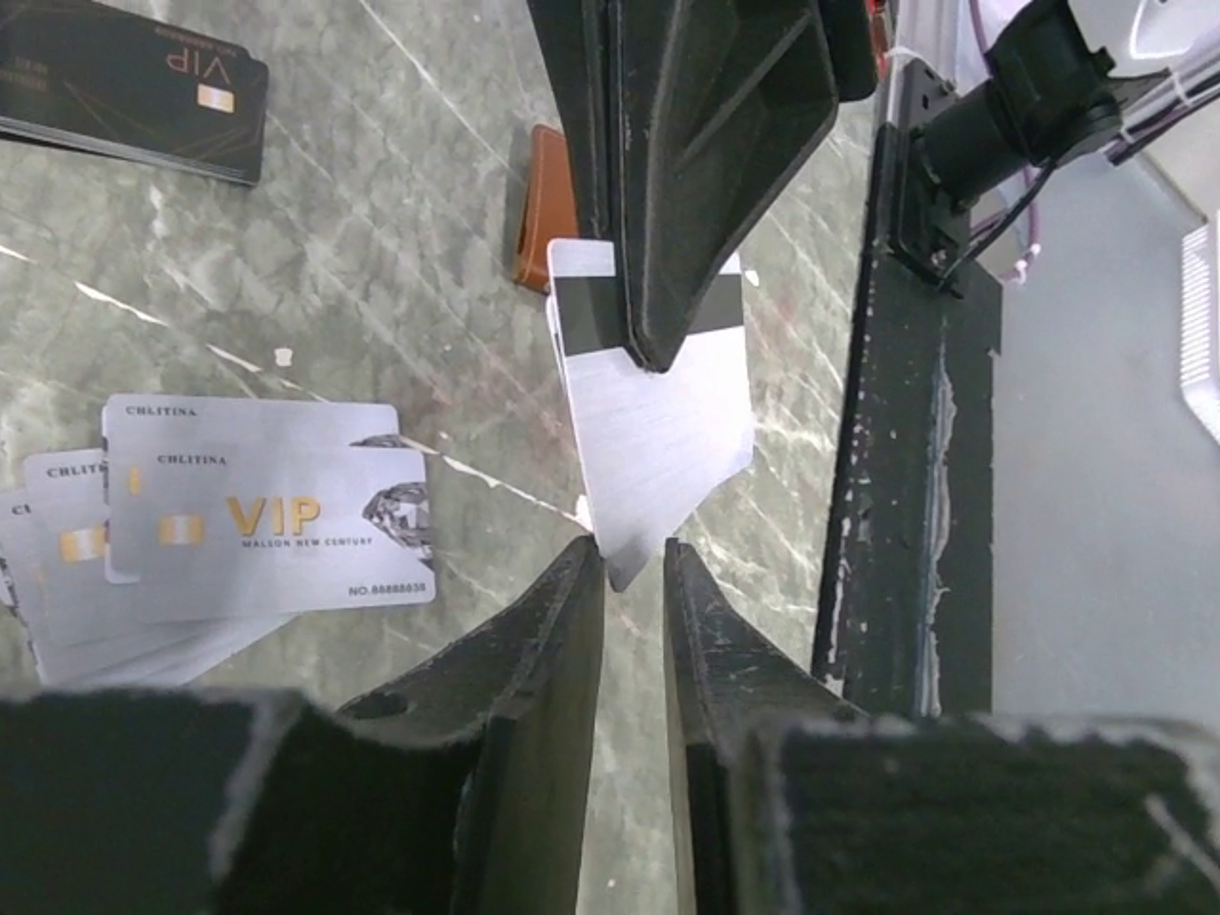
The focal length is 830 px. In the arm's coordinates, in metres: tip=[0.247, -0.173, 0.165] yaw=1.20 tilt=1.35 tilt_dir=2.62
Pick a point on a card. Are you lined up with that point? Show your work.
Card: pixel (157, 424)
Going straight down, the gripper lands at: (387, 674)
Gap right in the image ≈ -0.082 m
Gap up in the image ≈ 0.064 m
Image right, in the arm's axes = (cos(yaw), sin(yaw)) = (cos(1.20), sin(1.20)) = (0.362, 0.932)
Image up, in the arm's axes = (-sin(yaw), cos(yaw)) = (-0.932, 0.362)
Move = gap right × image right + gap up × image up = -0.082 × (0.362, 0.932) + 0.064 × (-0.932, 0.362) = (-0.089, -0.053) m
Target = tip + move = (0.247, -0.173) + (-0.089, -0.053) = (0.158, -0.226) m
Distance to move = √((-0.089)² + (-0.053)²) = 0.104 m
Lined up (within 0.02 m)? 0.104 ≥ 0.02, so no
